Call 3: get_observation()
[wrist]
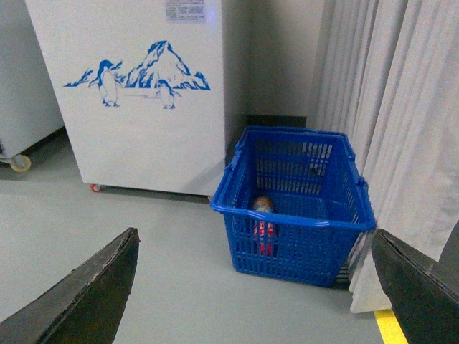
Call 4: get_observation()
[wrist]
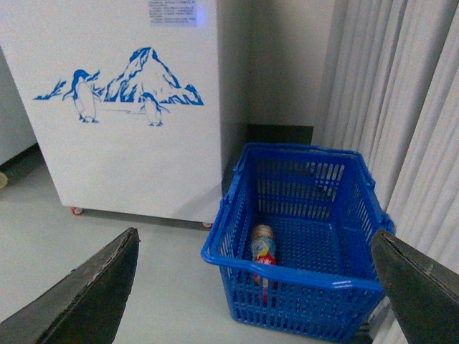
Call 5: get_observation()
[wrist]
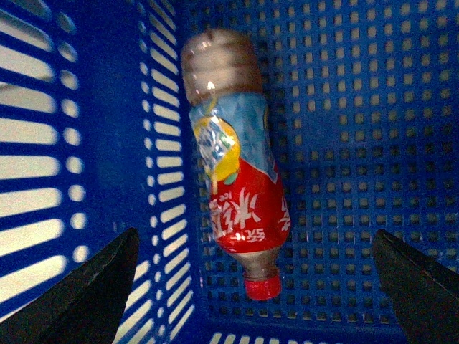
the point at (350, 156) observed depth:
24.6 centimeters
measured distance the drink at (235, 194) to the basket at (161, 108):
9.2 centimeters
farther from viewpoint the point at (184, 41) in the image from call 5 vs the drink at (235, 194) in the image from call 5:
the point at (184, 41) in the image from call 5
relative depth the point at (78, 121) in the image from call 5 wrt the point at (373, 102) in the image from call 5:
-9.2 centimeters
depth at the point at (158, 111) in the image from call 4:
64.1 centimeters
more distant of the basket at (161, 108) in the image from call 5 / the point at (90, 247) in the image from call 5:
the basket at (161, 108) in the image from call 5
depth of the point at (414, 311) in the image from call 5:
8.1 centimeters
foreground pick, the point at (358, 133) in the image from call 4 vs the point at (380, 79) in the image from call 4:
the point at (380, 79) in the image from call 4
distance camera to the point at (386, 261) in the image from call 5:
9.1 centimeters
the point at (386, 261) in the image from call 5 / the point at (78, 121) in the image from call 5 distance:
15.2 centimeters
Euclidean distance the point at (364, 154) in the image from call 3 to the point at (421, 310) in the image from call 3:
62.6 centimeters
